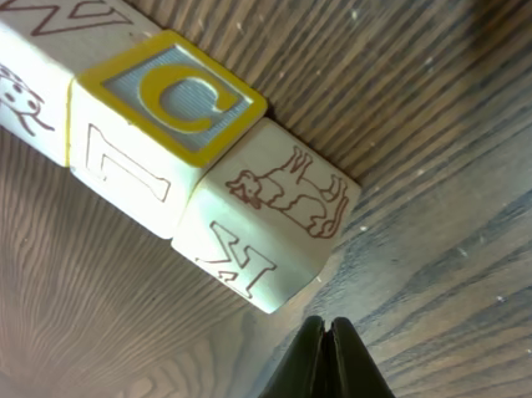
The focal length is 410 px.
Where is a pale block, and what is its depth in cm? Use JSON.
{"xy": [163, 110], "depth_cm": 8.2}
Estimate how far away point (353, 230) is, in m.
0.115
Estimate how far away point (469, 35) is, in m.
0.073
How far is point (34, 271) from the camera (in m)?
0.245
